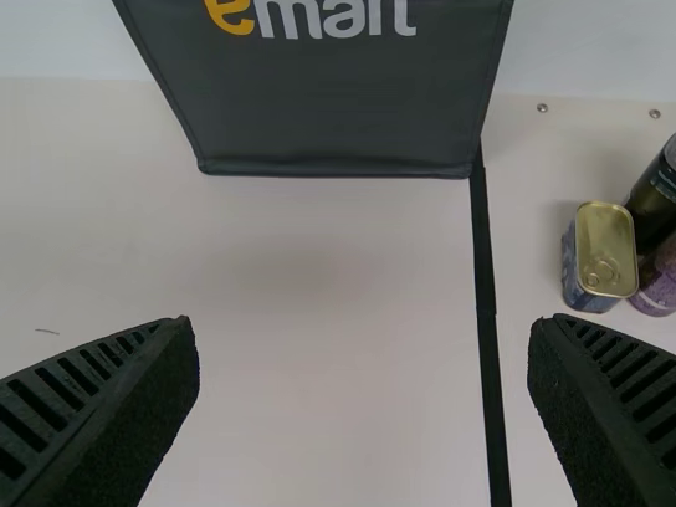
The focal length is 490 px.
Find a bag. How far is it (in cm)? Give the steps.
Pixel: (280, 87)
Edge pixels: (162, 88), (491, 88)
Apparent span = 491 - 162 = 329 px
Actual span ≈ 28.7 cm
Distance from the camera = focal length × actual span / apparent span = 490 × 28.7 / 329 = 42.7 cm
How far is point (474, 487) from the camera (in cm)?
40.4
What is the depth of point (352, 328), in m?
0.457
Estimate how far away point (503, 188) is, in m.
0.536
